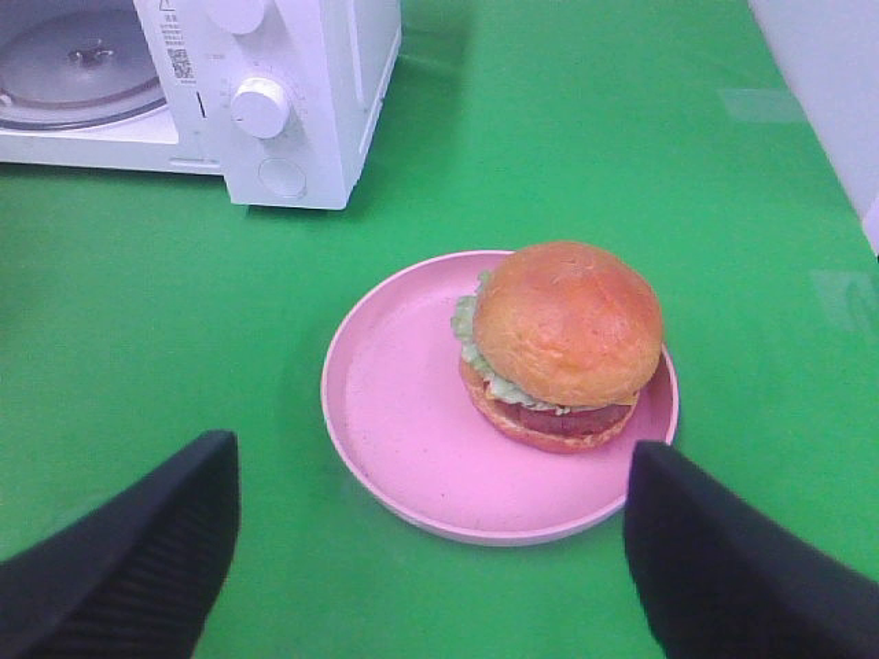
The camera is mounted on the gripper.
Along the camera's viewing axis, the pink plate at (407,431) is 41 cm out.
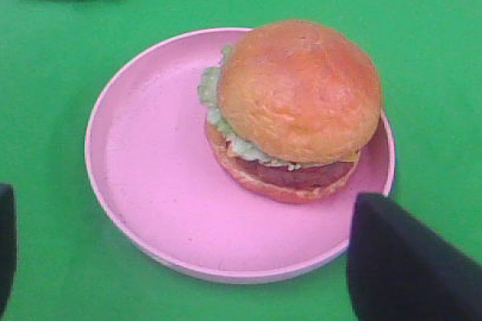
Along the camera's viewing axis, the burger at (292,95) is 35 cm out.
